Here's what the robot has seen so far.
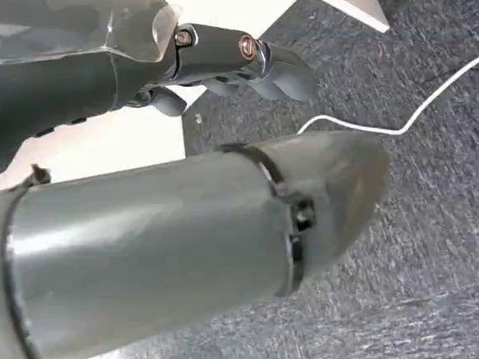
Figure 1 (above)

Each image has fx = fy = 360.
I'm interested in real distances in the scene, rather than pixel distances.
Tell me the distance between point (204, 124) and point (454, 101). roughly 75.2cm
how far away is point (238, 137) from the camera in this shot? I'd estimate 102.8cm.
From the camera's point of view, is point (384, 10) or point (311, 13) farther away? Point (311, 13), I'd say.
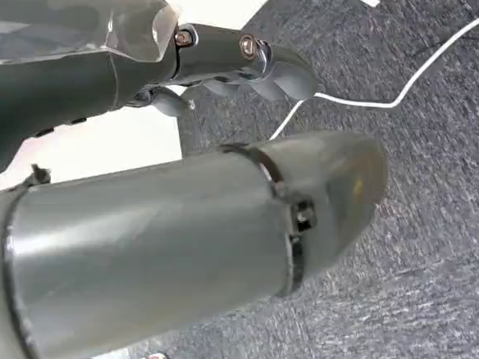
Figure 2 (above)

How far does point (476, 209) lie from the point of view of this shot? About 54.3cm.
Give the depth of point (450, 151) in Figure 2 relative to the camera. Maybe 58.1cm.
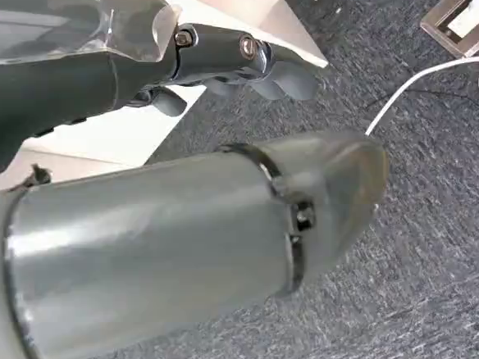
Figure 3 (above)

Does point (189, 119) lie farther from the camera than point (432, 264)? yes
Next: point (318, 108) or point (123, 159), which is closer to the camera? Point (318, 108) is nearer.
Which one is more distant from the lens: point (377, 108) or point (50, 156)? Looks like point (50, 156).
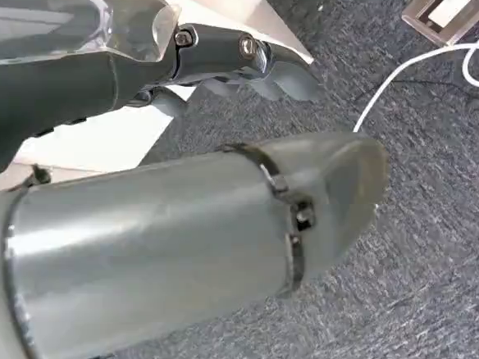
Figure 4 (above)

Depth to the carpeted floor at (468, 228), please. 55.6cm or so.
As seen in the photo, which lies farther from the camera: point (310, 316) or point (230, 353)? Point (230, 353) is the farther one.
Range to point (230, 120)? 96.1cm or so.
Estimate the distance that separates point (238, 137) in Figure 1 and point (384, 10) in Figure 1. Estimated: 47.7cm.
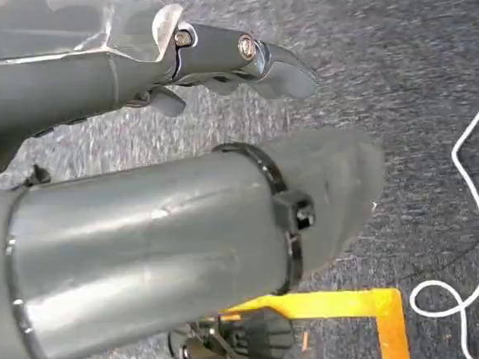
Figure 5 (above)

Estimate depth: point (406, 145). Looks like 64.5cm.
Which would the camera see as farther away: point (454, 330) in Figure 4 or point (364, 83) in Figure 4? Point (364, 83) in Figure 4 is the farther one.
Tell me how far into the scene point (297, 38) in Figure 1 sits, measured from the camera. Estimated at 91.3cm.
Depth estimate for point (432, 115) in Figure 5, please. Estimated at 64.1cm.
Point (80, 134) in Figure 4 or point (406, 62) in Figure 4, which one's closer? Point (406, 62) in Figure 4, by the look of it.
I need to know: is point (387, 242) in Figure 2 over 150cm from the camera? no
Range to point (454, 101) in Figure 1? Roughly 59.9cm.
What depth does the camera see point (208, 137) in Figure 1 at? It's roughly 115.0cm from the lens.
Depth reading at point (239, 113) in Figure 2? It's 100.9cm away.
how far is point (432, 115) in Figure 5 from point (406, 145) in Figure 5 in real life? They're about 6.9cm apart.
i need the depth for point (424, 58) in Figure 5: The depth is 65.4cm.
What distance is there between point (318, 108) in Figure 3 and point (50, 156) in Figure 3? Around 81.9cm, point to point.
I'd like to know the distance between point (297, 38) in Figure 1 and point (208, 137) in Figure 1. About 41.1cm apart.
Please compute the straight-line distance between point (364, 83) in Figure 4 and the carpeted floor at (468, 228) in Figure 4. My estimate is 31.9cm.
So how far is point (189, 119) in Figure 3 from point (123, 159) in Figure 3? Looks like 30.0cm.
